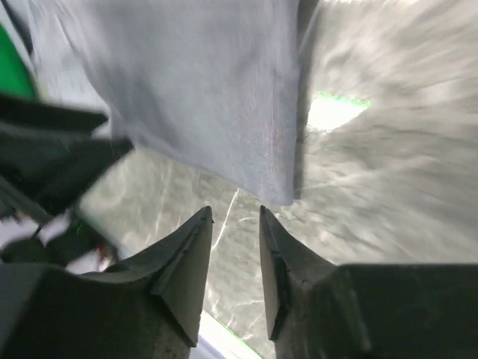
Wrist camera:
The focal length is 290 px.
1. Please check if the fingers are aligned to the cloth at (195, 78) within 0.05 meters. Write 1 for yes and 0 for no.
1
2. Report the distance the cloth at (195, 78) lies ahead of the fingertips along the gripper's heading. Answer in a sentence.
I'd say 0.098 meters.
